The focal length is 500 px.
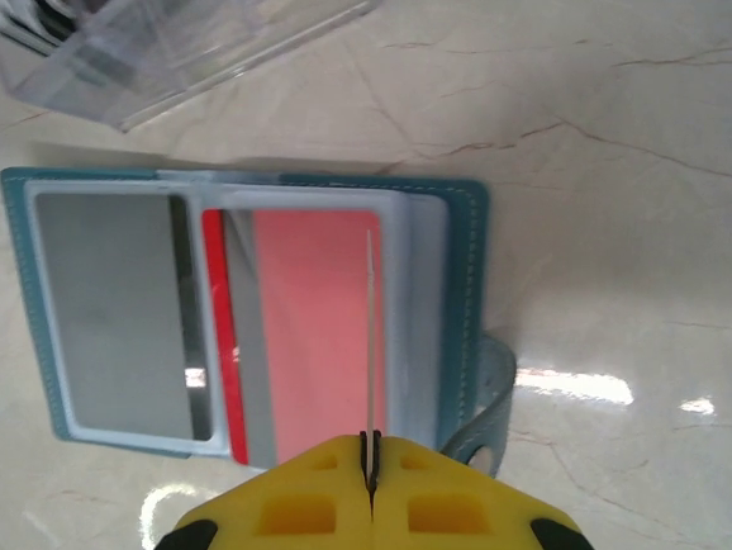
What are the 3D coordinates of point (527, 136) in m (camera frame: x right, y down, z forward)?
(0.039, -0.033, 0.120)

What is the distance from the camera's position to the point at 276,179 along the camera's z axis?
14.5 centimetres

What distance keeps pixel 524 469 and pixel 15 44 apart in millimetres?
160

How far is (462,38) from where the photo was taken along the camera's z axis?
119mm

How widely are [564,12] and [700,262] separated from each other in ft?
0.214

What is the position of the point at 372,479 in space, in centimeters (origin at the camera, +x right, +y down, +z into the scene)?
(0.1, 3.0, 7.2)

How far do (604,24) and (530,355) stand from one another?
0.266ft

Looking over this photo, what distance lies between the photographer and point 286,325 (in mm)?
145

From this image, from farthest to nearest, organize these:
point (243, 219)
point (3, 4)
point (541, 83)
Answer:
point (243, 219) → point (541, 83) → point (3, 4)

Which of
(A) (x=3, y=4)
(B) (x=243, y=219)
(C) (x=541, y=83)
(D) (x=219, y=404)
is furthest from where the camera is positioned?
(D) (x=219, y=404)

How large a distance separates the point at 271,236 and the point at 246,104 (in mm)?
39

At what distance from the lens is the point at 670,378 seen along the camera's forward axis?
0.124 m

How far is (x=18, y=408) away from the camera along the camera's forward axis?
0.219 meters

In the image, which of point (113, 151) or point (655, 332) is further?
point (113, 151)

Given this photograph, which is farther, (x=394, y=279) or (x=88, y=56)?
(x=394, y=279)

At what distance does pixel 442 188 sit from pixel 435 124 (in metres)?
0.016

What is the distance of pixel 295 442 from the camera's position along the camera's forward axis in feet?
0.511

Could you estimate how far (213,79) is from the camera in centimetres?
14.3

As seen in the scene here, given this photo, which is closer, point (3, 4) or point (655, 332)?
point (3, 4)

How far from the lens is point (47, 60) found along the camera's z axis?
0.322 feet

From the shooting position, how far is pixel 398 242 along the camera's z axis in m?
0.130

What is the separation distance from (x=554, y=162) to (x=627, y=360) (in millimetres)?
54

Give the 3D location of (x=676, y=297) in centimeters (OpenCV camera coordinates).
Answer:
(7.4, 0.5, 11.8)
